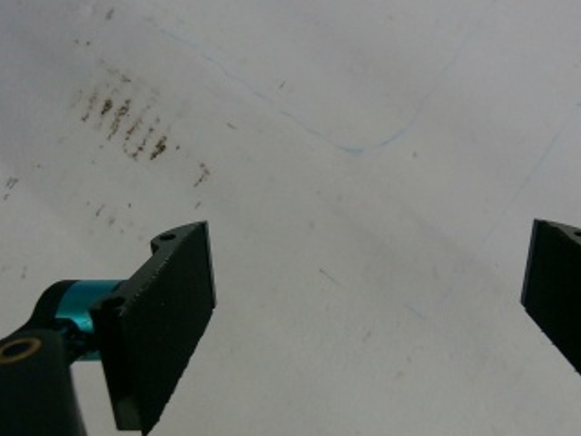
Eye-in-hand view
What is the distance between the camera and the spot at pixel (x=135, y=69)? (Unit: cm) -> 25.8
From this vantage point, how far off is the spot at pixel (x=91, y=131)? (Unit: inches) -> 10.3
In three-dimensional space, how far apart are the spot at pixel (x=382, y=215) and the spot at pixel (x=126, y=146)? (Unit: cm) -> 16.4
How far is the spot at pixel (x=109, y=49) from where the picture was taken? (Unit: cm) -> 26.3
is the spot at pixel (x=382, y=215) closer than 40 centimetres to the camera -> Yes
